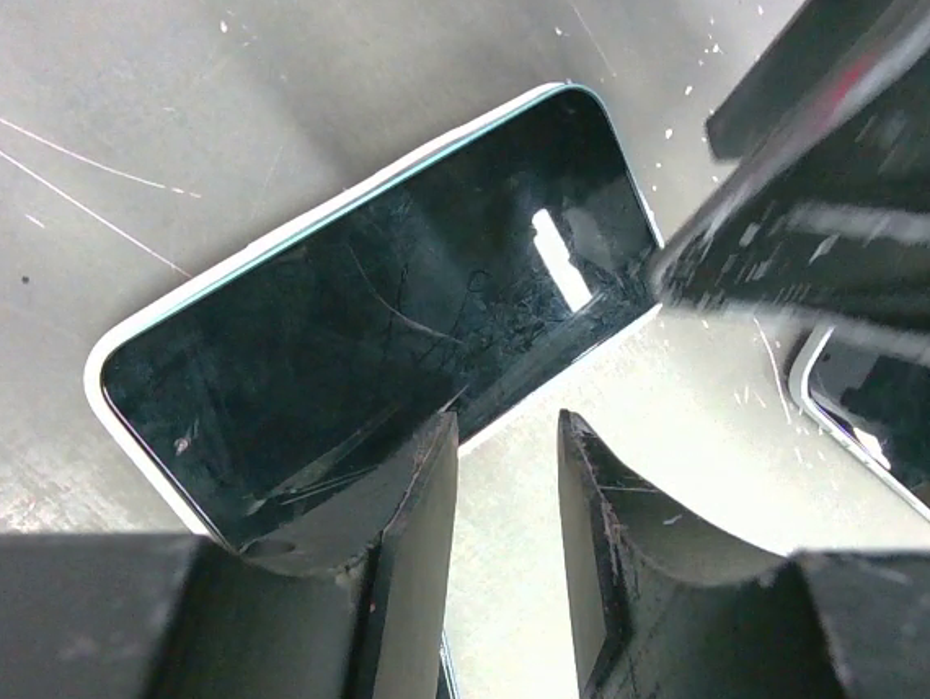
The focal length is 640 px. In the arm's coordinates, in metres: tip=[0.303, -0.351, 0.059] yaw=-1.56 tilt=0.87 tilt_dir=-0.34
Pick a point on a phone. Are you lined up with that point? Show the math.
Phone: pixel (929, 428)
Where the gripper would land if lowered vertically: (465, 409)
Gap right in the image ~ 0.197 m
Gap up in the image ~ -0.021 m
Image right, in the arm's axes = (cos(yaw), sin(yaw)) = (cos(-1.56), sin(-1.56)) = (0.011, -1.000)
Image up, in the arm's axes = (-sin(yaw), cos(yaw)) = (1.000, 0.011)
Move = gap right * image right + gap up * image up = 0.197 * (0.011, -1.000) + (-0.021) * (1.000, 0.011) = (-0.019, -0.197) m
New position = tip + move = (0.303, -0.351) + (-0.019, -0.197) = (0.284, -0.548) m
Length of the move = sqrt((-0.019)**2 + (-0.197)**2) = 0.198 m
Lined up (within 0.02 m)? 0.198 >= 0.02, so no
